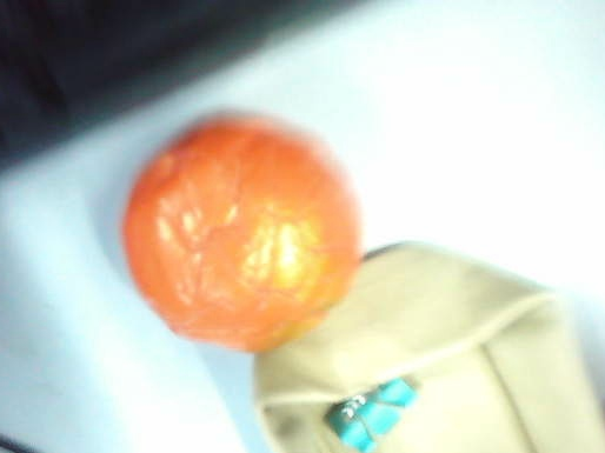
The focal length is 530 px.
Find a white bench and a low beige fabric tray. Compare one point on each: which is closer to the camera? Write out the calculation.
White bench: at (518, 107), depth ≈ 21.2 cm
Low beige fabric tray: at (447, 353), depth ≈ 19.0 cm
Comparison: 19.0 < 21.2
Closer: low beige fabric tray
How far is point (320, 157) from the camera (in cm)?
15.8
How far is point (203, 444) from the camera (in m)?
0.216
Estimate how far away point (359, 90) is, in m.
0.205
